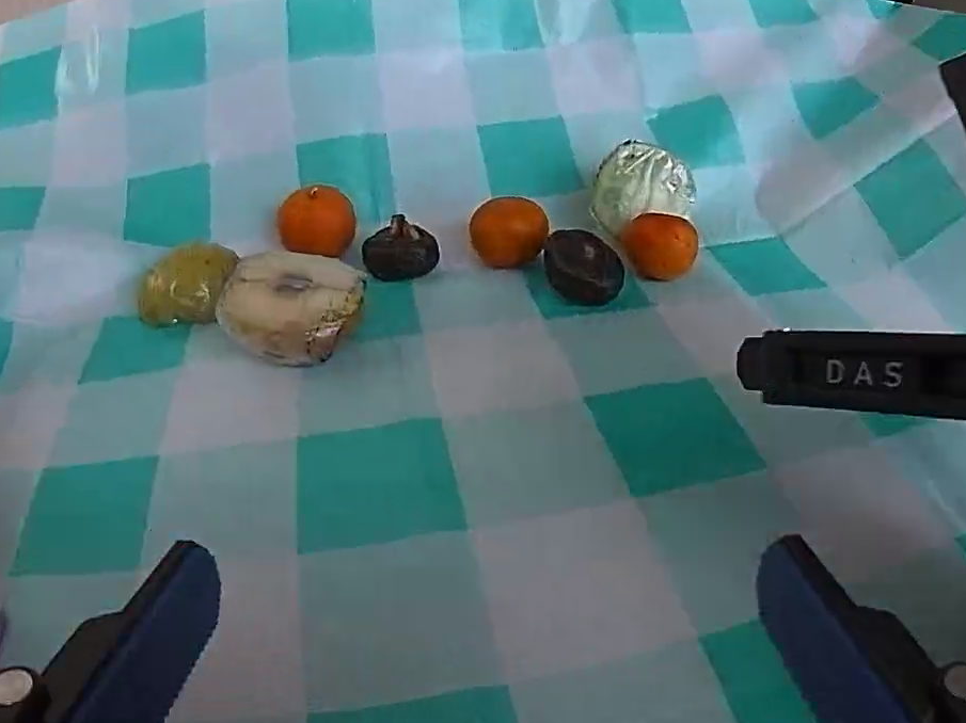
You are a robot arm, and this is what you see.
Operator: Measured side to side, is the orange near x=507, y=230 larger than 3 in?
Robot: no
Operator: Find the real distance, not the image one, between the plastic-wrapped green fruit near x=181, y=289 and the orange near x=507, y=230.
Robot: about 6.6 in
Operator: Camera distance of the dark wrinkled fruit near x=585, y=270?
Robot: about 12.1 in
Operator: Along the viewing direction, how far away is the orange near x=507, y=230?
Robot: about 13.0 in
